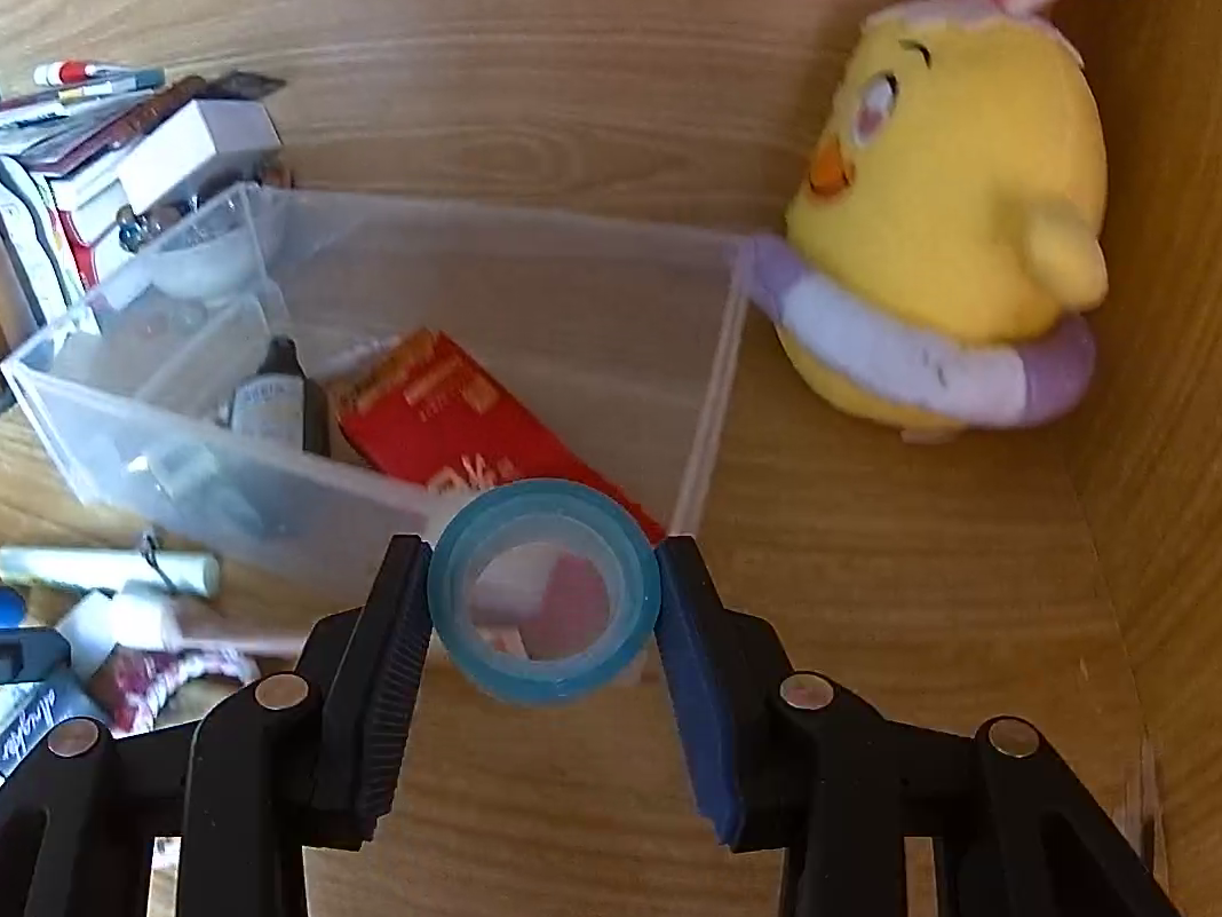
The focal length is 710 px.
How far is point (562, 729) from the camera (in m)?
0.19
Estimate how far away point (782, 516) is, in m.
0.25
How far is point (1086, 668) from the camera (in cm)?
17.9
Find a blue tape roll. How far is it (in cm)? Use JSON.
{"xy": [546, 511], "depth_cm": 11.7}
